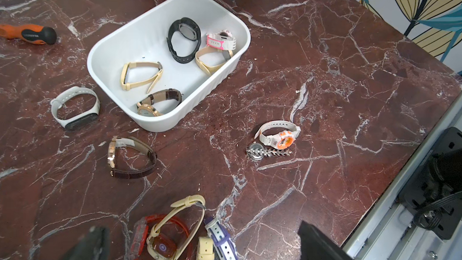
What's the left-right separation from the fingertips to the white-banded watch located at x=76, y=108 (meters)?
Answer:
Left by 0.205 meters.
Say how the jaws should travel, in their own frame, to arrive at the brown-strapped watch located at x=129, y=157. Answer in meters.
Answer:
Left by 0.109 meters / down by 0.090 meters / forward by 0.177 meters.
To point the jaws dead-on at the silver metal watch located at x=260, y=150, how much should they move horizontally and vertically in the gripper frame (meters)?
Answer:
Right by 0.089 meters / down by 0.087 meters.
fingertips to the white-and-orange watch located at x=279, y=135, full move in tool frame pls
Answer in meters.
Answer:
Right by 0.116 meters / down by 0.065 meters / forward by 0.196 meters.
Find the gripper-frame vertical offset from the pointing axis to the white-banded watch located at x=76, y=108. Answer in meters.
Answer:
Down by 0.038 meters.
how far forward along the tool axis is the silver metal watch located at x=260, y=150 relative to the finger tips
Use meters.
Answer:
~0.191 meters.
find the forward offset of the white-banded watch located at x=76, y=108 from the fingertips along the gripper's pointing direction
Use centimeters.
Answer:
~23.1 centimeters.
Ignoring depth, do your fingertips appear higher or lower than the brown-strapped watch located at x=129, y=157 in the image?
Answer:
Lower.
